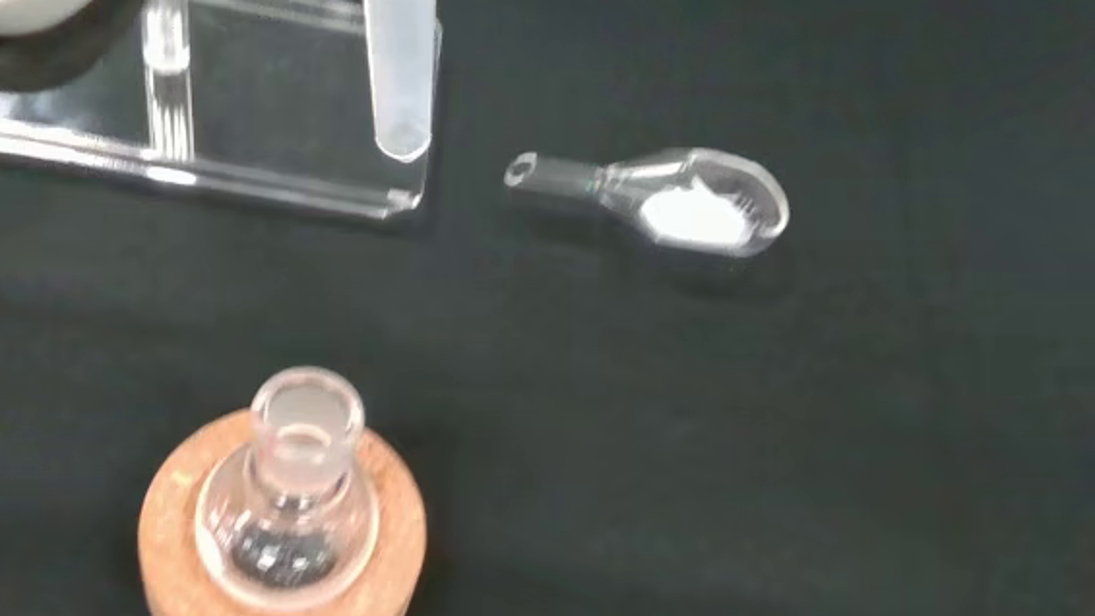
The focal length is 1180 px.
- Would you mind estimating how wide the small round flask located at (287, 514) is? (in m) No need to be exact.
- 0.05 m
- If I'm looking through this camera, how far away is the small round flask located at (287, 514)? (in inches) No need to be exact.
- 12 in
